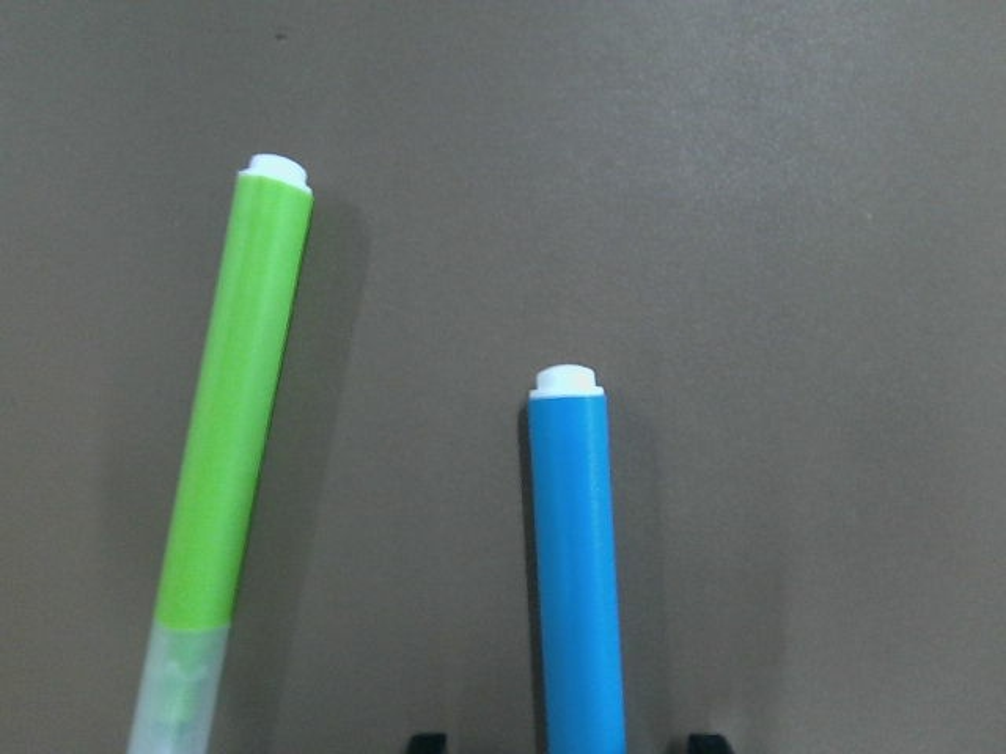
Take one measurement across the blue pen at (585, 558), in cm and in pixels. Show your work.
Real size ≈ 1.5 cm
Edge pixels: (538, 562), (613, 557)
Size in the image = √((613 − 538)² + (562 − 557)²) = 75 px
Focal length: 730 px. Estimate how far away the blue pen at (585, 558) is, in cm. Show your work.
Depth = focal length × real size ÷ size in the image = 730 × 1.5 ÷ 75 = 14.6 cm
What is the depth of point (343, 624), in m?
0.154
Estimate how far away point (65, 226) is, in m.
0.161
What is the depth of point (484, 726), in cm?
15.3
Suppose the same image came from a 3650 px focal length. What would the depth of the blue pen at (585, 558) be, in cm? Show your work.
Depth = focal length × real size ÷ size in the image = 3650 × 1.5 ÷ 75 = 73.0 cm
